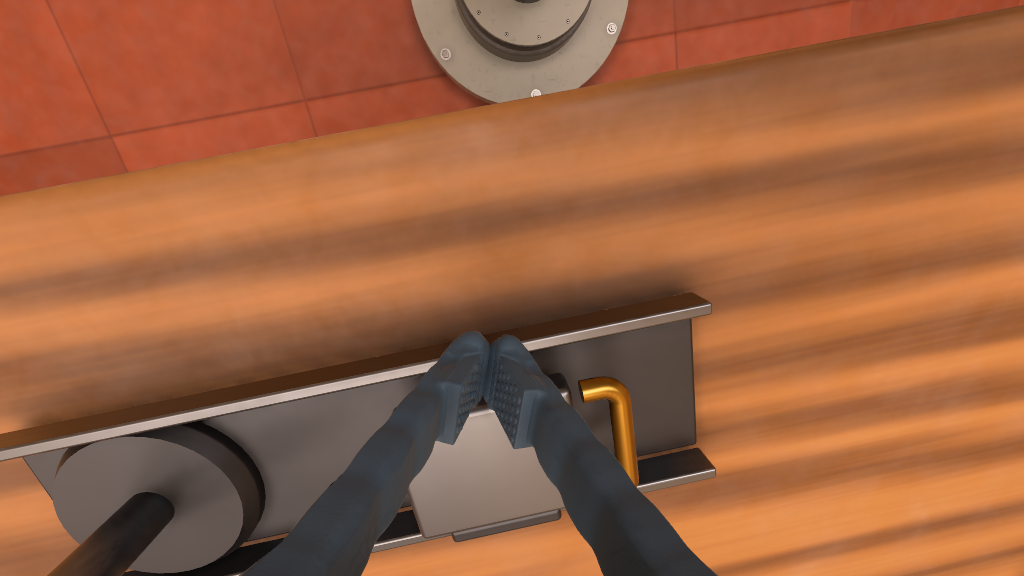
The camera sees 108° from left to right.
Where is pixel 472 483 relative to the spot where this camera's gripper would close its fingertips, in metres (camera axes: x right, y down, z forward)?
(-0.010, 0.074, 0.035)

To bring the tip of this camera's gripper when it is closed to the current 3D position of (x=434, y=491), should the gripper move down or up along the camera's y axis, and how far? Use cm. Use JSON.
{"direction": "down", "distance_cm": 7.8}

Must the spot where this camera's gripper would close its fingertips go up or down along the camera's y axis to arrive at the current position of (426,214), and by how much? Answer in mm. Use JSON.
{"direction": "up", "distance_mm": 77}

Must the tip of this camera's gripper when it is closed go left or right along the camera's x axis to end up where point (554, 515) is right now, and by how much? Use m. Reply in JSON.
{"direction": "right", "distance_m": 0.037}

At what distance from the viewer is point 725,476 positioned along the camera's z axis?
0.288 metres

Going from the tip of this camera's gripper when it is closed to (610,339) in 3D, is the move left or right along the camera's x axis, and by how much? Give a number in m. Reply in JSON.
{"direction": "right", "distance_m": 0.074}

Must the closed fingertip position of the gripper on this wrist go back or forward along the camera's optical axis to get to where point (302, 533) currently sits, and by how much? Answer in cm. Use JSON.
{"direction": "back", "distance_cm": 10.0}

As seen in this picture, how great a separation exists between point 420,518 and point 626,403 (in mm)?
133

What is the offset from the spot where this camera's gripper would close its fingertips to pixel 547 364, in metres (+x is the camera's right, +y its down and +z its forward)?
(0.034, 0.014, 0.065)

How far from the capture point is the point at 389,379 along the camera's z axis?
20.8 centimetres

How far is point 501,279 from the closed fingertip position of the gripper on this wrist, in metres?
0.068

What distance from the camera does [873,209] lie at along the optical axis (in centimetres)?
23.6

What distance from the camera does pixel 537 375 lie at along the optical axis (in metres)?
0.147

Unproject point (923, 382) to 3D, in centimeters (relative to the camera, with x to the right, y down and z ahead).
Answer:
(30.6, 7.0, 27.9)

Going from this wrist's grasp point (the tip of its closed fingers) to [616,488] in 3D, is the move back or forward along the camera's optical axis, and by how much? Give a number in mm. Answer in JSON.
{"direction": "back", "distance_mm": 76}

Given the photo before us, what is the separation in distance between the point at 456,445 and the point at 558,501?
7.1cm

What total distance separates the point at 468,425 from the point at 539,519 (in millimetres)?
78

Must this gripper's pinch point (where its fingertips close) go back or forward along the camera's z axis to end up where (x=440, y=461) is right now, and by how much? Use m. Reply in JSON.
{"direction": "forward", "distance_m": 0.029}

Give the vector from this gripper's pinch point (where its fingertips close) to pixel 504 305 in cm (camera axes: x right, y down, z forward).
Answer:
(0.7, -2.4, 6.0)

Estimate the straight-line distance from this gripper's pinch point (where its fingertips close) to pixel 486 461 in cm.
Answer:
6.8
